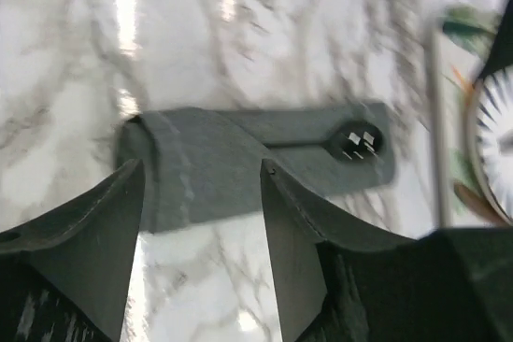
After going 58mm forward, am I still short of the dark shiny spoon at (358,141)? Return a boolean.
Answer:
True
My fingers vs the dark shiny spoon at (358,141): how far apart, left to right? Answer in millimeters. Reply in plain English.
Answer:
The left/right gap between the gripper fingers and the dark shiny spoon at (358,141) measures 134mm to the right.
